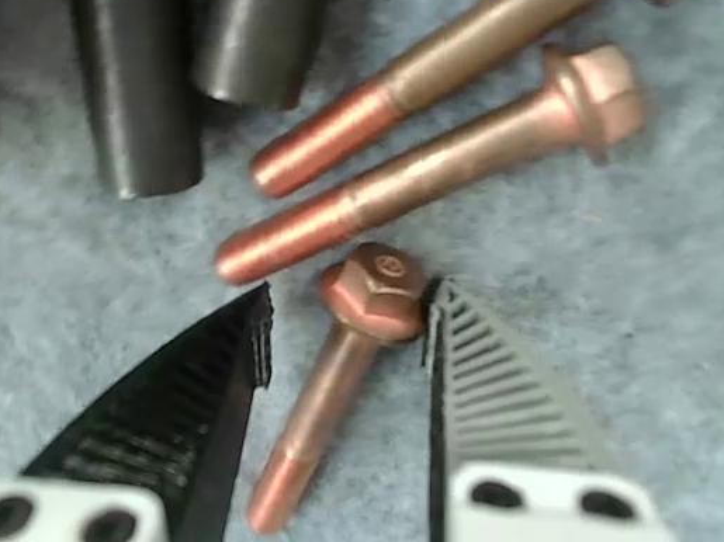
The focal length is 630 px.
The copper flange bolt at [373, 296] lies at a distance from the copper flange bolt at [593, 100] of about 47 millimeters.
